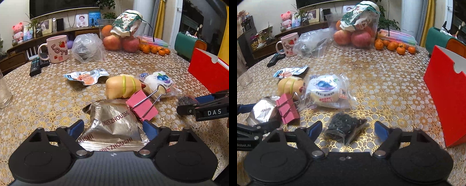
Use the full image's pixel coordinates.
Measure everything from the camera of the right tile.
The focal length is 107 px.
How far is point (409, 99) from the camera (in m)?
0.206
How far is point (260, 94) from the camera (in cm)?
24.8
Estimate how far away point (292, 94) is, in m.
0.192
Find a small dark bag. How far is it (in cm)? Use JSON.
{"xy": [344, 129], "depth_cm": 14.3}
